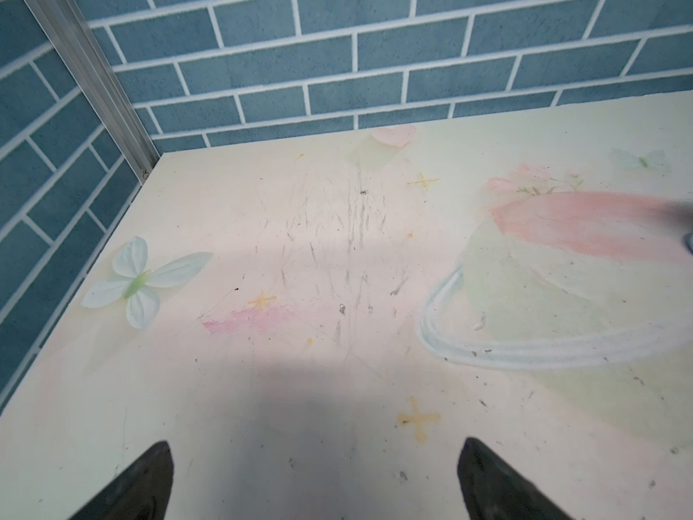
distance from camera to the spot at pixel (561, 27)	364 mm
distance the spot at pixel (554, 417) to the spot at pixel (124, 131)	521 mm
the spot at pixel (554, 417) distance from viewpoint	170 mm
the spot at pixel (341, 148) range from camera	367 mm
the spot at pixel (124, 131) depth	371 mm
